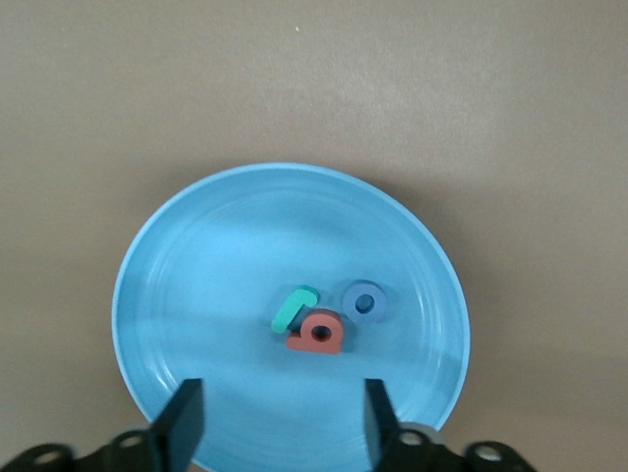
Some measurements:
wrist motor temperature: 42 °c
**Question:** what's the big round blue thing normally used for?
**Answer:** serving or eating food

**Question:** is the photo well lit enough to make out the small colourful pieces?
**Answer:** yes, it's bright enough

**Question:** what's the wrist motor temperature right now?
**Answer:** 42 °c

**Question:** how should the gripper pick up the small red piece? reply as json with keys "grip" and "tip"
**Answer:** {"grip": "gentle pinch on its outer sides", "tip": "avoid knocking the green and blue pieces beside it"}

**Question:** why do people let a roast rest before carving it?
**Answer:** resting helps the meat hold on to its juices when it's cut.

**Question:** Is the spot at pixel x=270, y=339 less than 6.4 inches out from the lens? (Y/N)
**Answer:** N

